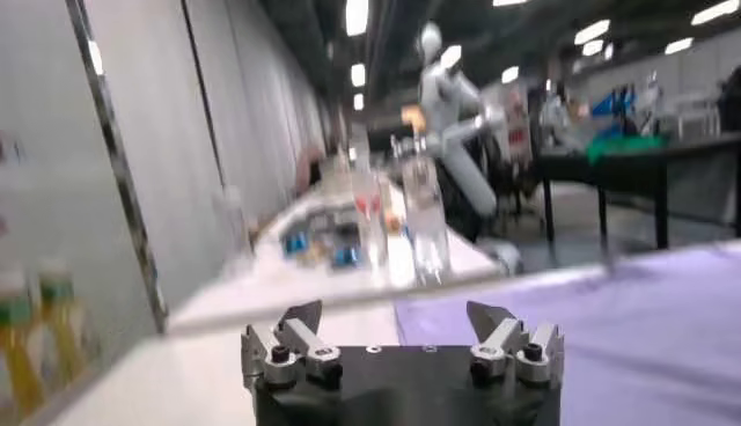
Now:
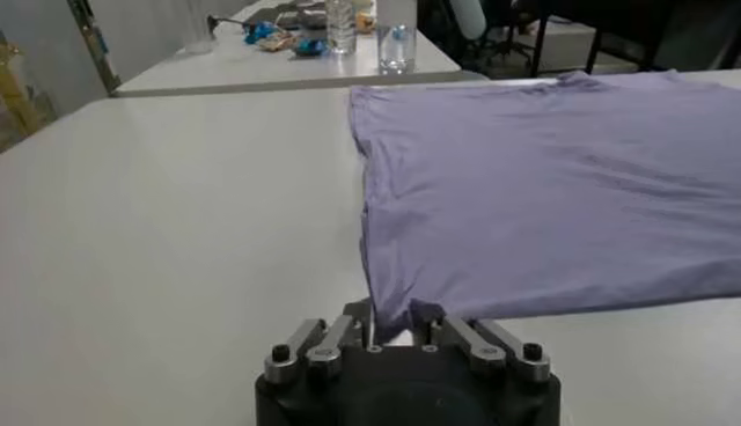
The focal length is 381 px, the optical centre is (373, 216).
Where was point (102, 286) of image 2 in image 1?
out of view
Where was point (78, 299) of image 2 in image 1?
out of view
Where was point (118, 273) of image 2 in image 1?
out of view
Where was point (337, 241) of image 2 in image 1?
out of view
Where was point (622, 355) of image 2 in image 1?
out of view
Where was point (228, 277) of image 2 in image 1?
out of view
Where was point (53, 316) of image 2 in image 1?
out of view
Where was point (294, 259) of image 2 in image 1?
out of view
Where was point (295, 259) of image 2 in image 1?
out of view
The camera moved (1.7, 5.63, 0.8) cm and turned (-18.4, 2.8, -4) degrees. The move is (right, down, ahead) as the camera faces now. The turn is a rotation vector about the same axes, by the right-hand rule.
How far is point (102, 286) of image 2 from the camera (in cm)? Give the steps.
Match in image 1: out of view, so can't triangulate
Estimated depth ~ 25.2 cm
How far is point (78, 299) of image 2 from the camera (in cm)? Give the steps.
Match in image 1: out of view, so can't triangulate
Estimated depth ~ 24.3 cm
